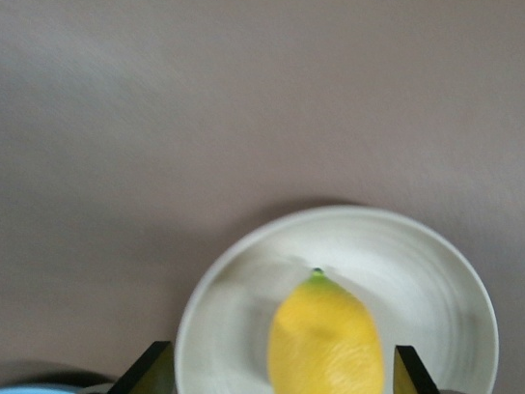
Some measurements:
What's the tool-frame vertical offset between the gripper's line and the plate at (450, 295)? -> Up by 10 mm.
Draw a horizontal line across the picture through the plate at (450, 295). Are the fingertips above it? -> No.
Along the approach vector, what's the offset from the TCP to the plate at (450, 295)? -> Approx. 70 mm.
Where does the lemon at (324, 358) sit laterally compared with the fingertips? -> Right by 19 mm.
